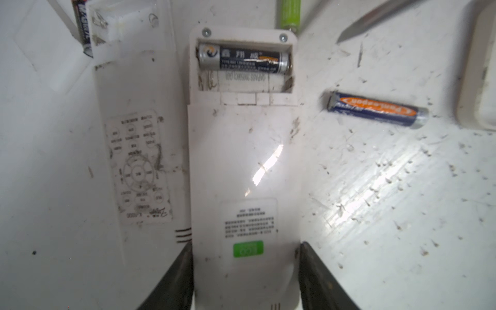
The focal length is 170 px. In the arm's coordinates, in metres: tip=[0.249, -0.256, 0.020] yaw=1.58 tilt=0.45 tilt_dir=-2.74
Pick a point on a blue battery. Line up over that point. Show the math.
Blue battery: at (377, 108)
Where the gripper would land: (245, 251)
Error right in the image ≈ 0.064 m
Error up in the image ≈ 0.070 m
Image right, in the arm's axes = (cos(yaw), sin(yaw)) = (cos(1.58), sin(1.58)) = (-0.009, 1.000)
Image up, in the arm's axes = (-sin(yaw), cos(yaw)) = (-1.000, -0.009)
Move = error right · image right + error up · image up = 0.064 · (-0.009, 1.000) + 0.070 · (-1.000, -0.009) = (-0.071, 0.063) m
Goal = tip + move = (0.249, -0.256) + (-0.071, 0.063) = (0.178, -0.193) m
Distance to move = √((-0.071)² + 0.063²) = 0.095 m
Already lined up (within 0.02 m)? 0.095 ≥ 0.02, so no
